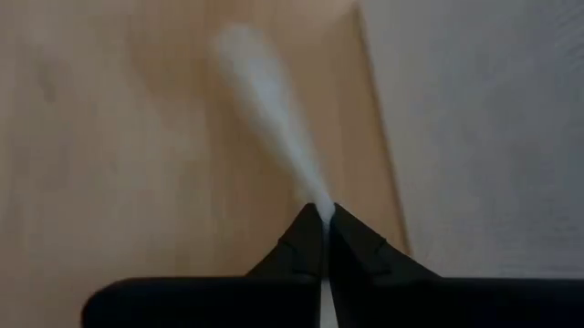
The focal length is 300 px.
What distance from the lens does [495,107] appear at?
13.3cm

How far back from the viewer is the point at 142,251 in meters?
0.133

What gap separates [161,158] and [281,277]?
0.425ft

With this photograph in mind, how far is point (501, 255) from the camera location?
13.3cm

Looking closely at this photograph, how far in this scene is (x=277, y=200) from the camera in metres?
0.165

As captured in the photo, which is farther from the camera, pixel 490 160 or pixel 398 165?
pixel 398 165

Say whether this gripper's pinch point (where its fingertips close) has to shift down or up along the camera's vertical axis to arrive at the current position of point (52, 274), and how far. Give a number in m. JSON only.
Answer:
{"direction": "down", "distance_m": 0.026}

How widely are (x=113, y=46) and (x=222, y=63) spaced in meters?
0.057

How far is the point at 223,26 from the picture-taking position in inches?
7.33

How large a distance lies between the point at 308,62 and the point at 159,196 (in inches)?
5.10

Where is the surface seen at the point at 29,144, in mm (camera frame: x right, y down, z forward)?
(-117, -9, 129)

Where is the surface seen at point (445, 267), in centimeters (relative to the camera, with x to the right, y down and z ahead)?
(8.2, 5.6, 16.2)

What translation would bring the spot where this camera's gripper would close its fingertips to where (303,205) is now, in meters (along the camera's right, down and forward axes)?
(-0.006, 0.004, 0.061)

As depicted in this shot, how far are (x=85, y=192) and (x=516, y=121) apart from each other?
0.191m

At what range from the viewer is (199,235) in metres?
0.144

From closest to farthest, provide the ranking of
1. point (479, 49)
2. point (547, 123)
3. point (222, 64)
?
point (547, 123)
point (479, 49)
point (222, 64)

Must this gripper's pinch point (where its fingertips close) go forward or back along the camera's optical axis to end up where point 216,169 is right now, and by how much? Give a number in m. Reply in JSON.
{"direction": "forward", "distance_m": 0.048}

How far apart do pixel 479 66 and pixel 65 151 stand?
0.197 meters

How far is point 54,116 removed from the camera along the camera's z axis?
5.34 inches

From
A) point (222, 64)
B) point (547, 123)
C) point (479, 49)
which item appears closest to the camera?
point (547, 123)

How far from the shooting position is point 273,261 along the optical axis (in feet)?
0.216

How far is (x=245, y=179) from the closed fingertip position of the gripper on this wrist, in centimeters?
6.6

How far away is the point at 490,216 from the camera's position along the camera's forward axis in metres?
0.137

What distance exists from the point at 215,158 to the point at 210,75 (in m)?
0.052

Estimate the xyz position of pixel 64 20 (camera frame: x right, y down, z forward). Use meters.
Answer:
(-0.119, -0.074, 0.150)

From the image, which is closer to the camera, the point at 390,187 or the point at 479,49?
the point at 479,49

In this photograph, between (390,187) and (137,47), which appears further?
(390,187)
